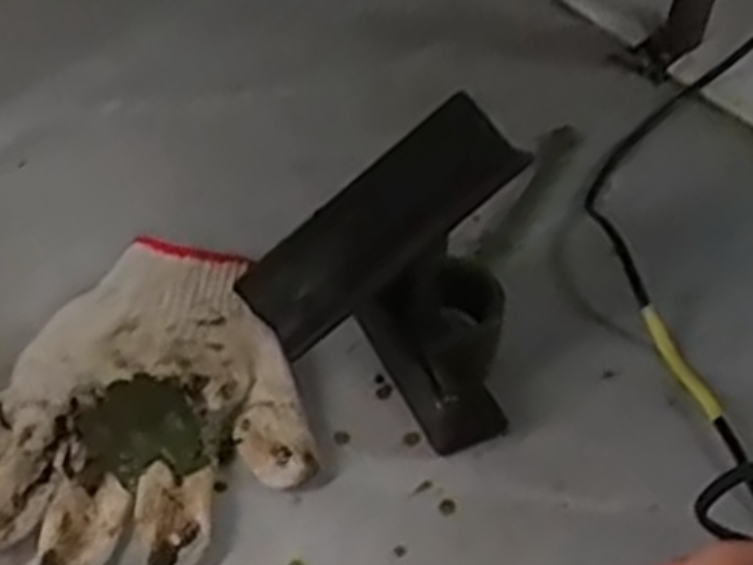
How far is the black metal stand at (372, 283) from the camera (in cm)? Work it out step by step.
Edges: (289, 359), (530, 154)
True span ≈ 14.3 cm
Span in pixels = √((530 − 289)² + (359 − 154)²) = 316 px
Focal length ≈ 1150 px
Depth = focal length × true span / span in pixels = 1150 × 14.3 / 316 = 52.0 cm
